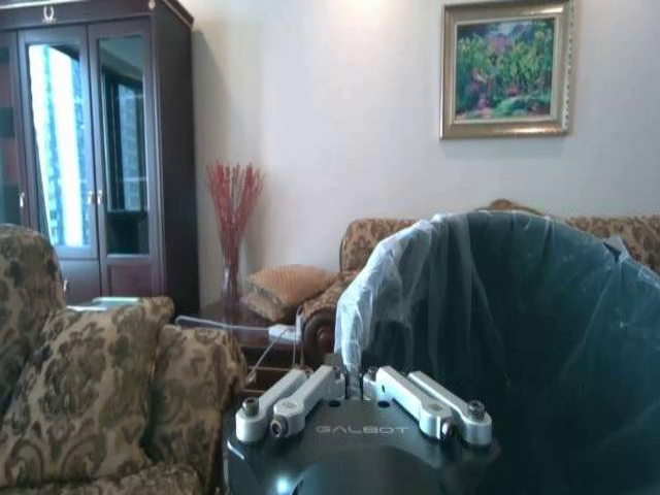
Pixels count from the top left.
What's the depth to the spot at [446, 119]?
1) 4.38 metres
2) 15.16 metres
3) 8.15 metres
4) 2.36 metres
Answer: 4
What's the depth to the spot at [99, 117]?
1) 17.05 metres
2) 2.23 metres
3) 8.66 metres
4) 4.40 metres
Answer: 2
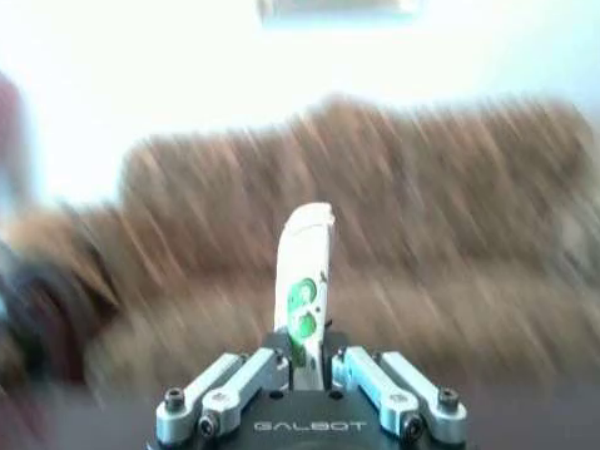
What's the depth to the spot at [45, 112]?
1) 0.87 metres
2) 1.73 metres
Answer: 2
What's the depth to the spot at [144, 272]?
1) 1.21 metres
2) 0.28 metres
3) 2.54 metres
4) 0.58 metres
Answer: 1
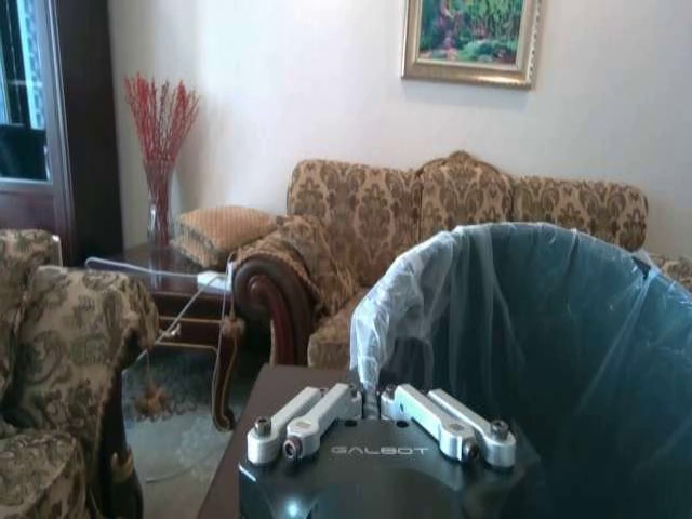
What's the depth to the spot at [536, 72]?
1) 2.26 metres
2) 7.13 metres
3) 3.32 metres
4) 4.86 metres
Answer: 1
What's the depth to the spot at [327, 225]?
1) 1.08 metres
2) 2.03 metres
3) 0.58 metres
4) 3.79 metres
Answer: 2
